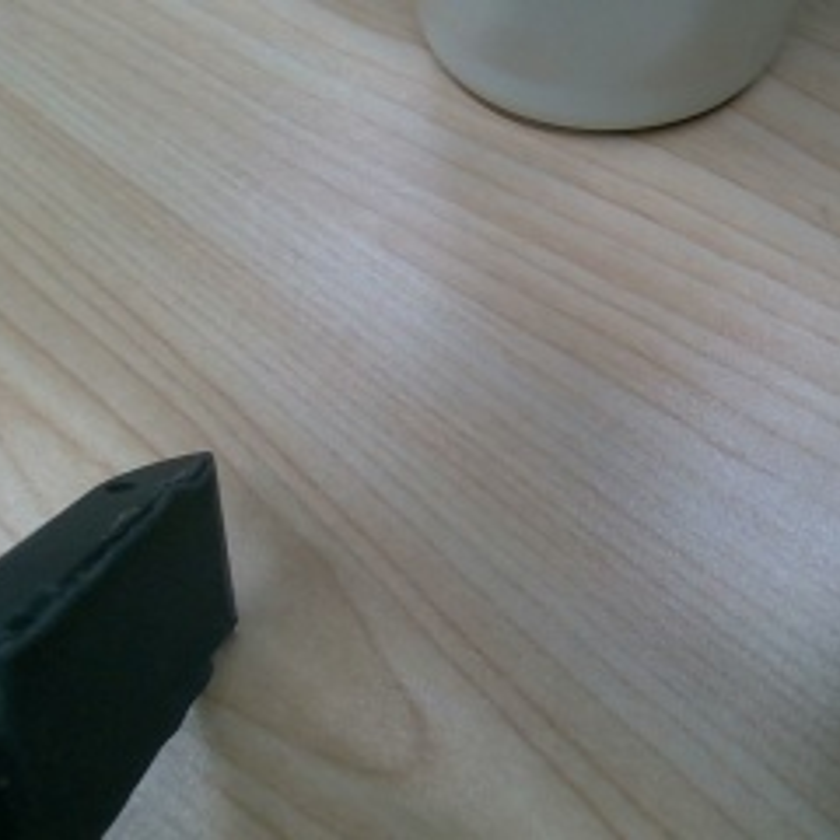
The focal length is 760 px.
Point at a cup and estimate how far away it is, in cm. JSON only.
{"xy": [600, 64], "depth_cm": 12.3}
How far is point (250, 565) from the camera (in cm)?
10.0
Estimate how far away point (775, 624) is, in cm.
9.6
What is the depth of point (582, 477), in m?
0.106
